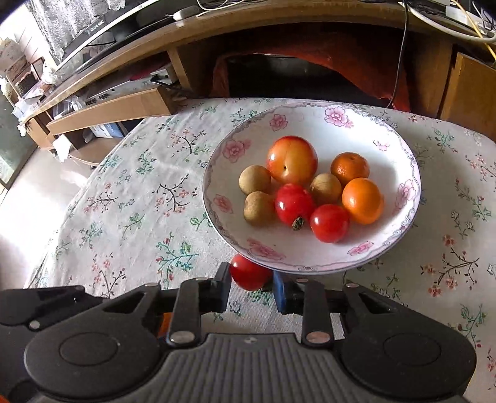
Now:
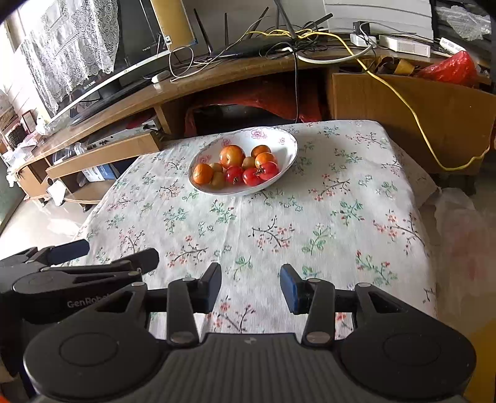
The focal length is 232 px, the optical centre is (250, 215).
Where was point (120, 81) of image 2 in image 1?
[138, 21]
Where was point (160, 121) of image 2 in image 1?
[176, 71]
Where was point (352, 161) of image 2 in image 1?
[479, 212]
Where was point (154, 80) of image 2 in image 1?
[176, 16]
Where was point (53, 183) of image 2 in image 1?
[58, 137]
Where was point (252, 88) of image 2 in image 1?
[320, 38]
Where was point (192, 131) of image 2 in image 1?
[223, 90]
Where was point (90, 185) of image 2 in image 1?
[96, 141]
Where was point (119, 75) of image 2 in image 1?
[132, 12]
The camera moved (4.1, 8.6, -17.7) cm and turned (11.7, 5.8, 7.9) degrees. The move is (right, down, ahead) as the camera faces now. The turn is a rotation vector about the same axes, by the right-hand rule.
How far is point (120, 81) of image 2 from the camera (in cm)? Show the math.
Same point in image 1: (138, 21)
Lens distortion: too large to triangulate
Depth ≈ 74.9 cm
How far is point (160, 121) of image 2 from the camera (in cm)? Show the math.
Same point in image 1: (176, 71)
Lens distortion: too large to triangulate
Depth ≈ 52.9 cm
